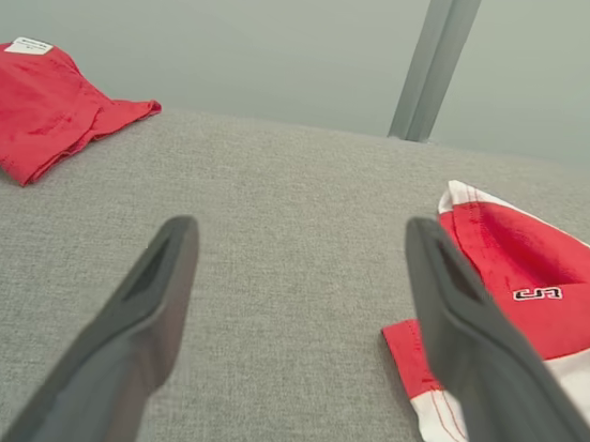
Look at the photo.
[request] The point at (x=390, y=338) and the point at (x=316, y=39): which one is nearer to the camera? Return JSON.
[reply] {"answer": "point at (x=390, y=338)"}
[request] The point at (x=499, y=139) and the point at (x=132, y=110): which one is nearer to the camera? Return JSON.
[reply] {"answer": "point at (x=132, y=110)"}
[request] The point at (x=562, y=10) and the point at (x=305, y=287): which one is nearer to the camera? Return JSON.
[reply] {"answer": "point at (x=305, y=287)"}
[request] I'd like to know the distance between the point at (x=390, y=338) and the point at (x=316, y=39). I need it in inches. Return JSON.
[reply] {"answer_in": 22.3}
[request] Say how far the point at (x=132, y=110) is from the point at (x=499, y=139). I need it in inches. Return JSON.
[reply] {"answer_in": 25.1}
